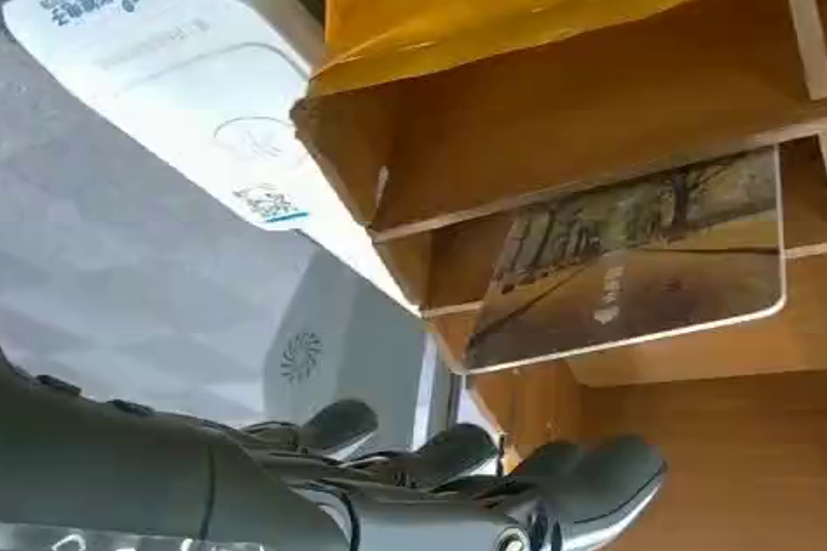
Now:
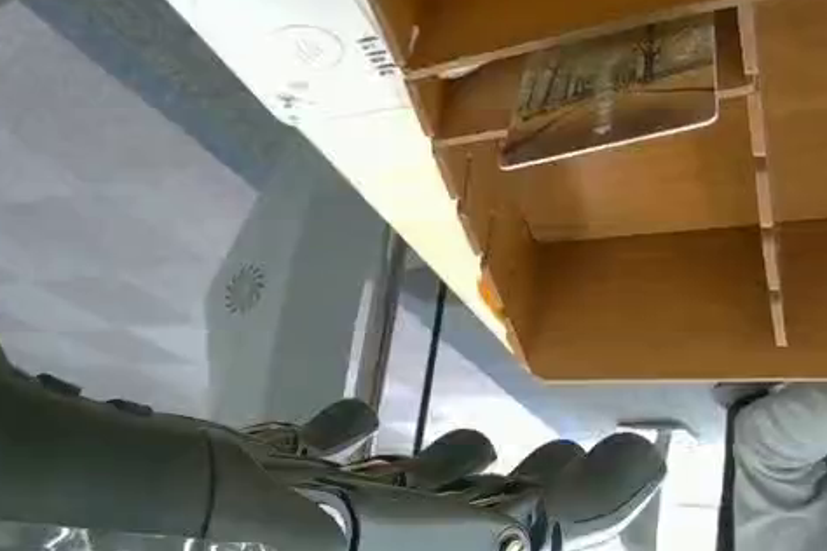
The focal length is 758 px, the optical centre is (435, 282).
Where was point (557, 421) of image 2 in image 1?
hidden
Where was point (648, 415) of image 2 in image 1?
hidden
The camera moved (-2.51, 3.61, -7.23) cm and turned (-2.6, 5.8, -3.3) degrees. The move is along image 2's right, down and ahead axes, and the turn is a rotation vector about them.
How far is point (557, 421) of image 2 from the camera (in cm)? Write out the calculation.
In image 1: hidden, so can't triangulate
Depth by eye: about 381.5 cm
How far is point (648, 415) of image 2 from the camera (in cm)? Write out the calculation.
In image 1: hidden, so can't triangulate
Depth by eye: about 356.1 cm
